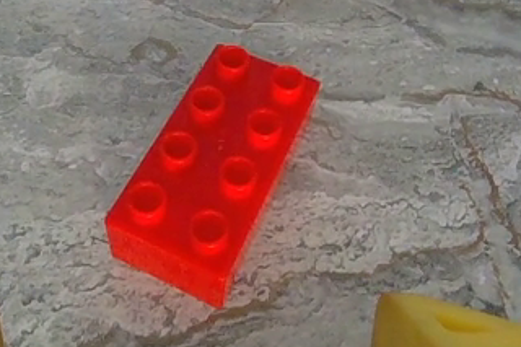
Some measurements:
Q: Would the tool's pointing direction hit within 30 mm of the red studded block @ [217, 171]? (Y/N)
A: Y.
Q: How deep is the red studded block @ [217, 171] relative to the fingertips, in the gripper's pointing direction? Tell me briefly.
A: About 63 mm, forward only.
